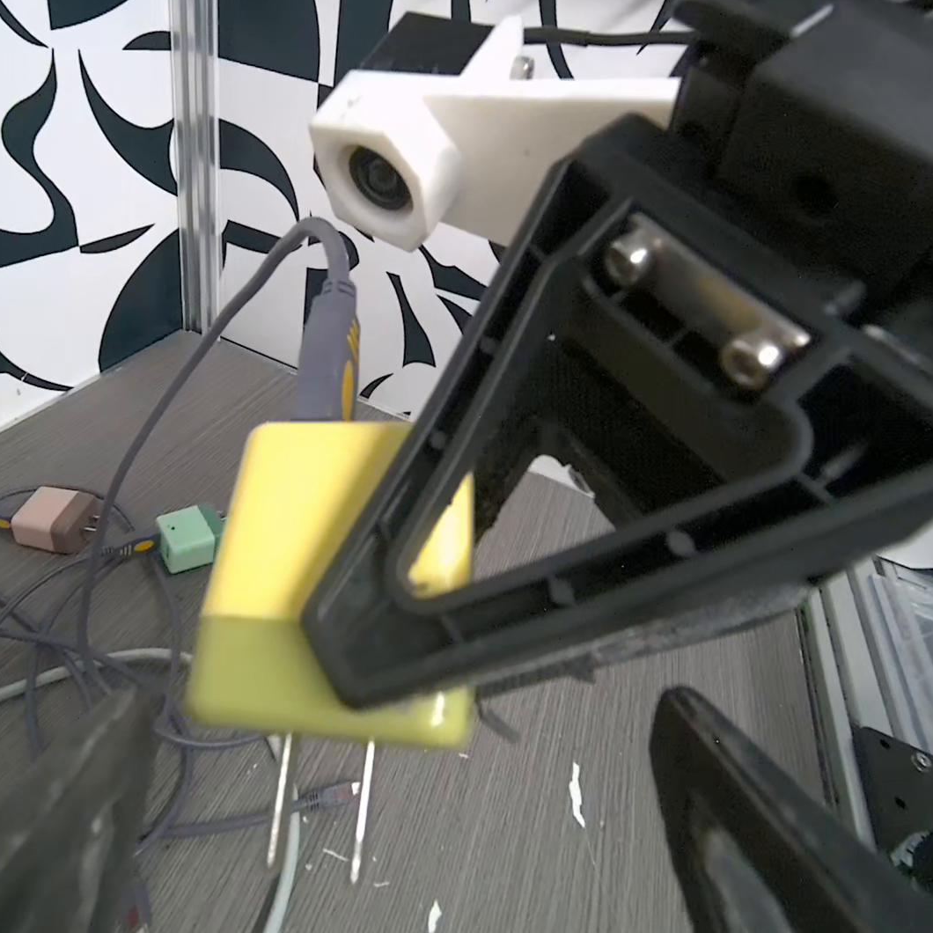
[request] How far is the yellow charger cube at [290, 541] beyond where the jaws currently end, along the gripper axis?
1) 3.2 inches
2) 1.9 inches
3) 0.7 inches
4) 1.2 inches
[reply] 3) 0.7 inches
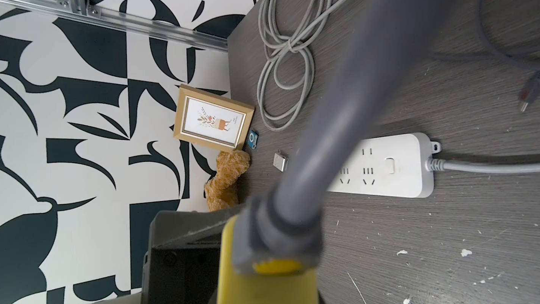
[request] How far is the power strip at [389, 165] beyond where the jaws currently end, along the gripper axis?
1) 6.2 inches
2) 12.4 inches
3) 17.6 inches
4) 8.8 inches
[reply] 4) 8.8 inches
